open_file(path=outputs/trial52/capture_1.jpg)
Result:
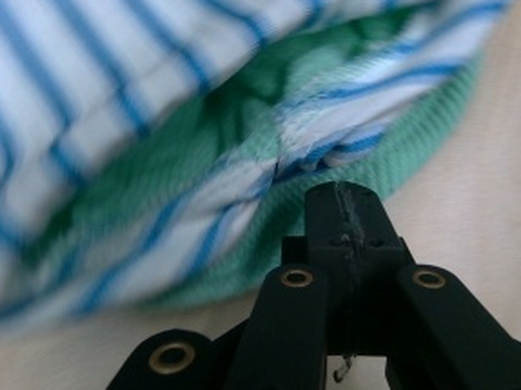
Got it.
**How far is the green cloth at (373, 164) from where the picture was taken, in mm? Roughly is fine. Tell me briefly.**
I'd say 99 millimetres.

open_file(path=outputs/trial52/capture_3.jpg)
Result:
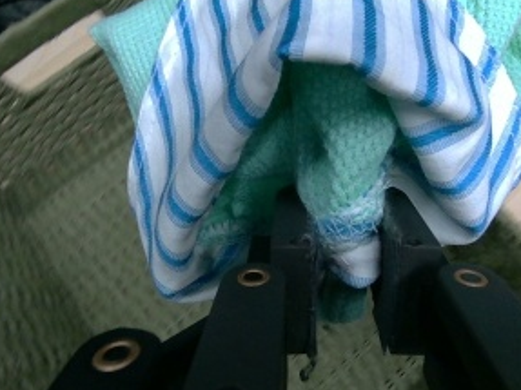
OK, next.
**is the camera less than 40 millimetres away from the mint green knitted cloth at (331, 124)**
no

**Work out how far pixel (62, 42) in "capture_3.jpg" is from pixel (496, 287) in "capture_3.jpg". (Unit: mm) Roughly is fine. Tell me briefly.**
Just about 445 millimetres.

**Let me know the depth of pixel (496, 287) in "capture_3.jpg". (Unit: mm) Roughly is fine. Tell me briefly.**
64 millimetres or so.

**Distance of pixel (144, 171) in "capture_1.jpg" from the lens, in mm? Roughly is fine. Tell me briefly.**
Somewhere near 99 millimetres.

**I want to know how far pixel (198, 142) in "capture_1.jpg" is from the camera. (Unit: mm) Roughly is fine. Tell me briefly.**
It's about 100 millimetres away.

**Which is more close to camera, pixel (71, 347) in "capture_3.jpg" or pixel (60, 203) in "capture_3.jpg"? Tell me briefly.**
I'd say pixel (71, 347) in "capture_3.jpg".

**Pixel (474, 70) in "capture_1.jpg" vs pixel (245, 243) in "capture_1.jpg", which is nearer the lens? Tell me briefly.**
That would be pixel (245, 243) in "capture_1.jpg".

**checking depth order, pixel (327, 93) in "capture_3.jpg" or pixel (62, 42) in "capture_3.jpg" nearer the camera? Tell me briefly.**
Pretty sure it's pixel (327, 93) in "capture_3.jpg".

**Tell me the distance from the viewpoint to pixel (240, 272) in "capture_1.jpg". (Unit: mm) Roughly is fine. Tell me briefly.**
Somewhere near 93 millimetres.

